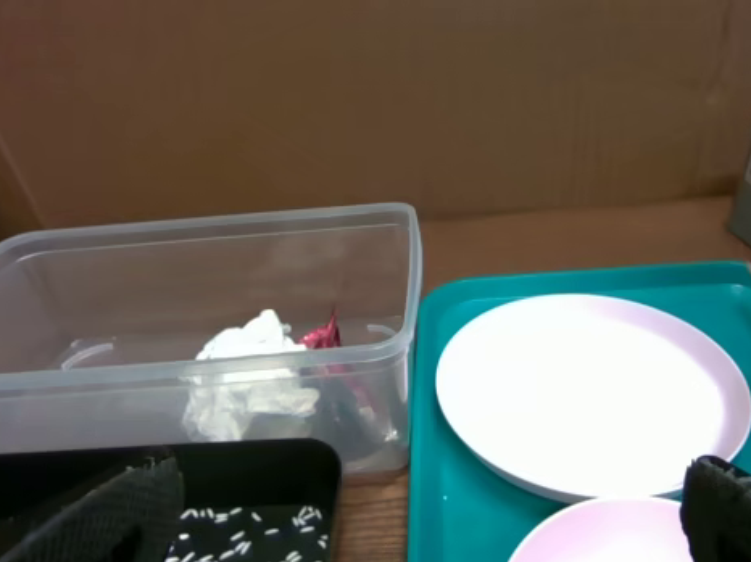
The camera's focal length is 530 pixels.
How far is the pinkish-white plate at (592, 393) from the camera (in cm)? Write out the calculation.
True size ≈ 18.1 cm
Opposite edges: (439, 398), (750, 398)
Size in pixels = 750 − 439 = 311 px
Distance from the camera = focal length × true size / size in pixels = 530 × 18.1 / 311 = 30.8 cm
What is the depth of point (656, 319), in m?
0.37
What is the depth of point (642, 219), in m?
0.57
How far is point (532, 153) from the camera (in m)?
0.58
